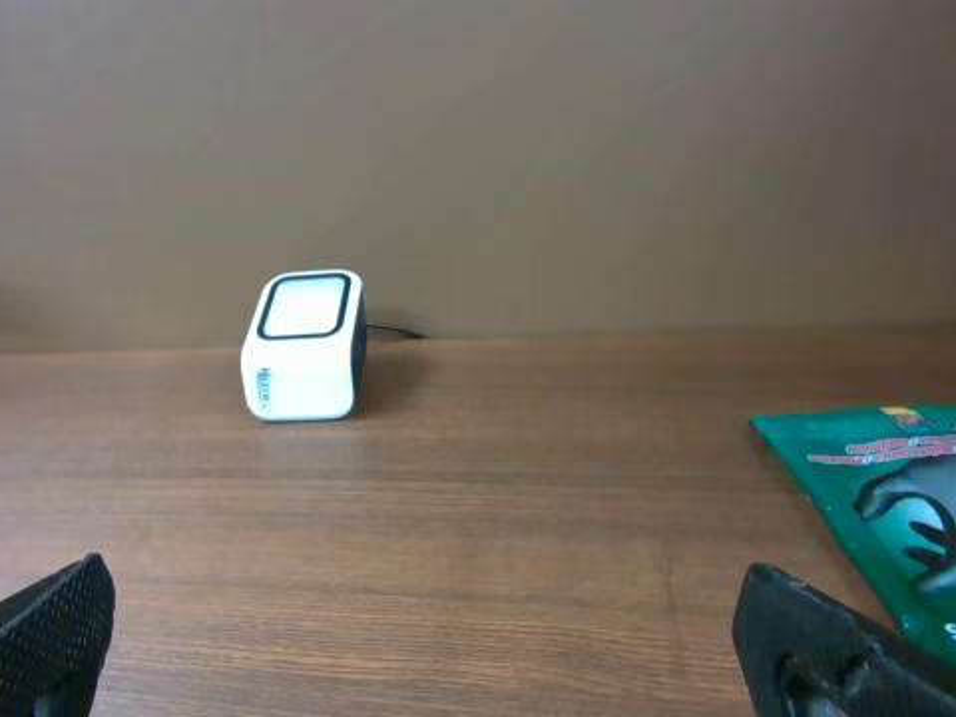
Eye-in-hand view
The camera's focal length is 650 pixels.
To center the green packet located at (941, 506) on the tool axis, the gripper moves 27.5 centimeters right and 14.4 centimeters down.
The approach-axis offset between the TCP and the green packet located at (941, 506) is 20.8 centimeters.
